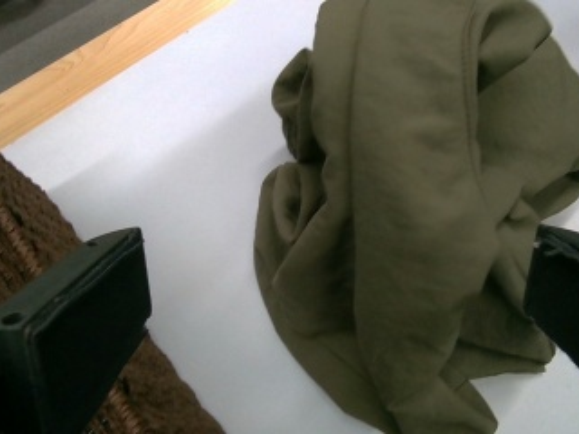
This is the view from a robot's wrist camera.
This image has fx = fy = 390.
Pick the nearer of the spot at pixel column 170, row 129 and the spot at pixel column 402, row 170. Answer in a sentence.
Weighing the spot at pixel column 170, row 129 against the spot at pixel column 402, row 170 for camera distance, the nearer is the spot at pixel column 402, row 170.
How far into the scene is the spot at pixel column 348, row 358, counting from the camera? A rough figure will do. Answer in a sentence.
The spot at pixel column 348, row 358 lies at roughly 234 mm from the camera.
How far into the scene is the spot at pixel column 51, row 78, counting from the camera? A rough figure will do. Answer in a sentence.
Relative to the camera, the spot at pixel column 51, row 78 sits at a depth of 421 mm.
What's the range from the camera to the spot at pixel column 388, row 94? A rough figure will do. Answer in a sentence.
The estimated depth of the spot at pixel column 388, row 94 from the camera is 144 mm.
I need to know if the spot at pixel column 279, row 223 is closer than 100 mm to the camera.
No.
I'd like the distance from the camera to the spot at pixel column 351, row 66. A rough figure will do. Answer in a sentence.
The spot at pixel column 351, row 66 lies at roughly 155 mm from the camera.
What's the straight distance from the spot at pixel column 348, row 358 over to the spot at pixel column 51, row 78? A rough figure will do. Answer in a sentence.
The segment joining the spot at pixel column 348, row 358 and the spot at pixel column 51, row 78 has a length of 417 mm.
